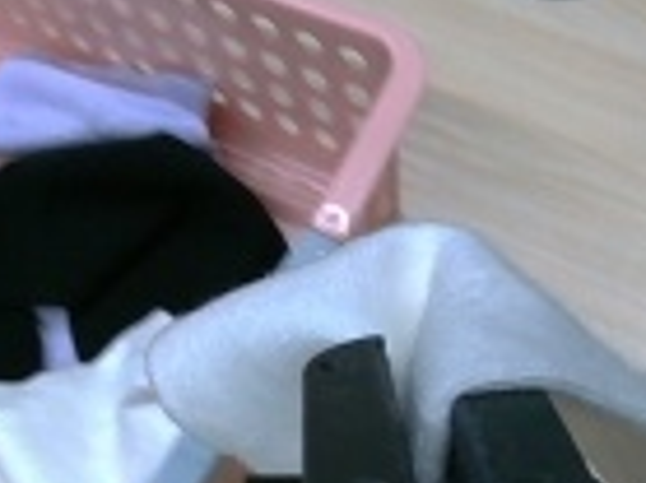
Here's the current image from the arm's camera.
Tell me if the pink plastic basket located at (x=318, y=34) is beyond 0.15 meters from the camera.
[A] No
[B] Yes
[B] Yes
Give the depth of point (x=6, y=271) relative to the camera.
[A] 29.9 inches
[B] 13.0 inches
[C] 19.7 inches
[B] 13.0 inches
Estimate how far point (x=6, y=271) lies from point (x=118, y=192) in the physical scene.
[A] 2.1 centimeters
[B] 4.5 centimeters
[B] 4.5 centimeters
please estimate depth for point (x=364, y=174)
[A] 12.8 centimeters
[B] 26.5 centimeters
[B] 26.5 centimeters
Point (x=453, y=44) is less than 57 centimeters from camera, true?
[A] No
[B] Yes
[B] Yes
